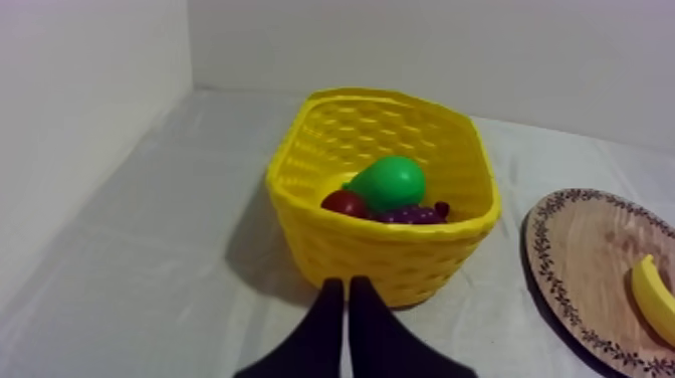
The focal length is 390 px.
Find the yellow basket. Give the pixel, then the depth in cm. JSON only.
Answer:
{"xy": [402, 263], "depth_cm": 28.1}

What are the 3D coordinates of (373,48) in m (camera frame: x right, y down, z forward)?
(0.059, -0.239, 0.619)

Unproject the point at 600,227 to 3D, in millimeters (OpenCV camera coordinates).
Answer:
(353, 48, 436)

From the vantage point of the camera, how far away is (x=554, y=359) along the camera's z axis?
289 mm

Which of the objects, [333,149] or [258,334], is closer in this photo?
[258,334]

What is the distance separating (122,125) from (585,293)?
0.619m

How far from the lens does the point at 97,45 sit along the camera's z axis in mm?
393

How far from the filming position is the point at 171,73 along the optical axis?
0.591 metres

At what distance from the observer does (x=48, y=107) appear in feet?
1.084

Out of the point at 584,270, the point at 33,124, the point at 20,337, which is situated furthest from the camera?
the point at 584,270

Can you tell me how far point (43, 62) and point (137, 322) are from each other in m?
0.285

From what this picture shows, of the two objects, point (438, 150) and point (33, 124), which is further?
point (438, 150)

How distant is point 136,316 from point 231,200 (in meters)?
0.182

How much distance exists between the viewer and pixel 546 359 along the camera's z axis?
0.952 ft

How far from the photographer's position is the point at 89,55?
0.382 m

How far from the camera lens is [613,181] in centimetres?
53.0

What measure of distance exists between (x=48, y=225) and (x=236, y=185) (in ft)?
0.788

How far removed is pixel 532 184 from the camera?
511 mm
